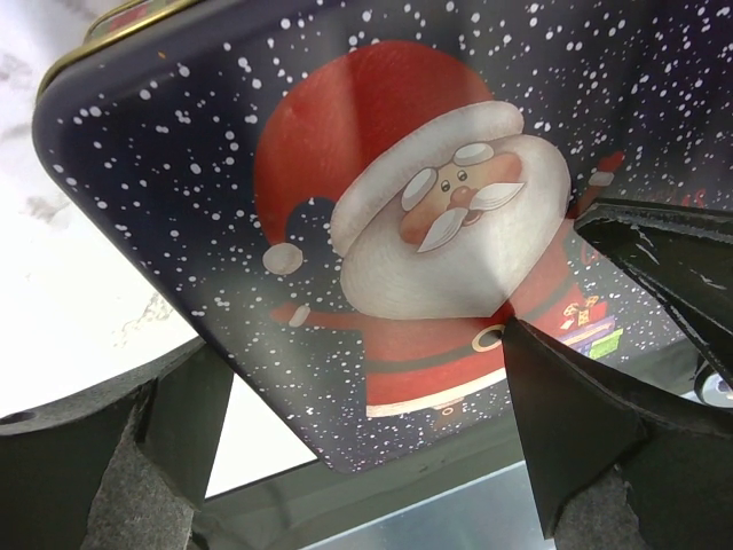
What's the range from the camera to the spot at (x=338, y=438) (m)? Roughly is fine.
0.15
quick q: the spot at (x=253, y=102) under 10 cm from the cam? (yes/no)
Yes
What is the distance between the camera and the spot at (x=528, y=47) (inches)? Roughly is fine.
3
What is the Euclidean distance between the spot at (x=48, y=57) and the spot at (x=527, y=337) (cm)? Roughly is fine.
15
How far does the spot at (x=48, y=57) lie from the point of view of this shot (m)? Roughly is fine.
0.11
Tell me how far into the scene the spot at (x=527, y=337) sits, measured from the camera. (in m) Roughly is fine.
0.12
